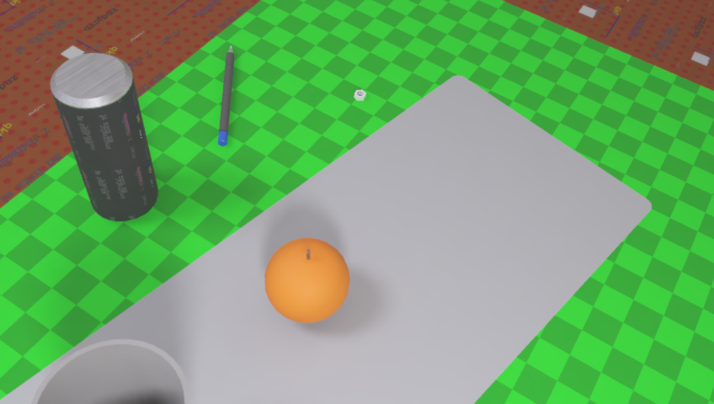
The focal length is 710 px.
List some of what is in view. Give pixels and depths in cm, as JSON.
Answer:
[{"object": "pen", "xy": [226, 98], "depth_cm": 64.8}, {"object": "can", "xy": [106, 135], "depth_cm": 48.5}]

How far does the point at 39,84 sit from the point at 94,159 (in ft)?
4.932

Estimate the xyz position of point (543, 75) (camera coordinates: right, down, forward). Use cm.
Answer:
(18.7, -12.7, 71.6)

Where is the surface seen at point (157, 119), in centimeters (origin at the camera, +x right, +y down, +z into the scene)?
(-17.8, -7.3, 63.7)

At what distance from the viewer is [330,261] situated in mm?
496

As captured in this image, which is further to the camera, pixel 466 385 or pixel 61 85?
pixel 466 385

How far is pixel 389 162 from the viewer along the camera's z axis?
0.627 m

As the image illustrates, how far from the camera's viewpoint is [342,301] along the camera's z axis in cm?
50.5

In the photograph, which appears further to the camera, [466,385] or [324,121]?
[324,121]

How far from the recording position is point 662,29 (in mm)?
2193

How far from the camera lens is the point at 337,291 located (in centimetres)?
49.4

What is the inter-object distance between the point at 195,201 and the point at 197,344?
130 mm

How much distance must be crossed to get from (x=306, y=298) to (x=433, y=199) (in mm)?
170

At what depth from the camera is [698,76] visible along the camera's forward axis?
2.068 m

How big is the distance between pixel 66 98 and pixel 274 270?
0.178 metres

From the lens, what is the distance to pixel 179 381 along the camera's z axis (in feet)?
1.246

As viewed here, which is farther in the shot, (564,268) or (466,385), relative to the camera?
(564,268)

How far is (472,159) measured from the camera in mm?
637
